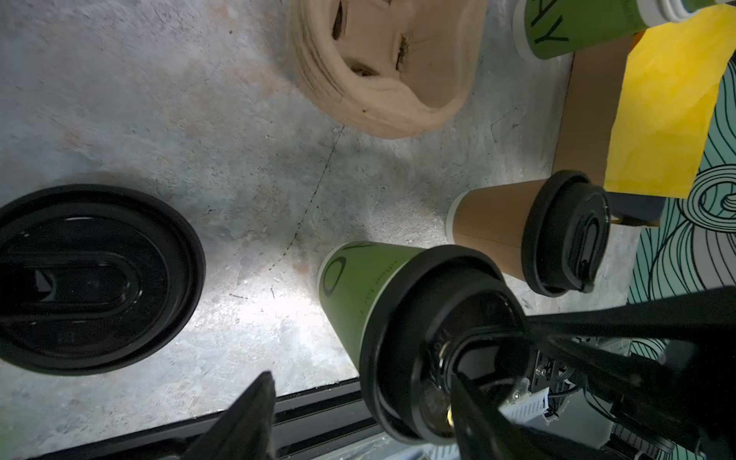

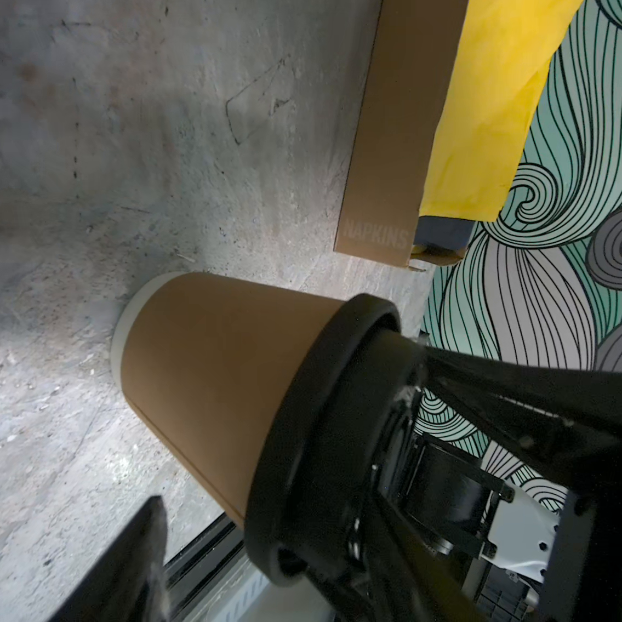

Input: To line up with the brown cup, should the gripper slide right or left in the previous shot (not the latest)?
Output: Right.
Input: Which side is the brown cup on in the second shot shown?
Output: Left.
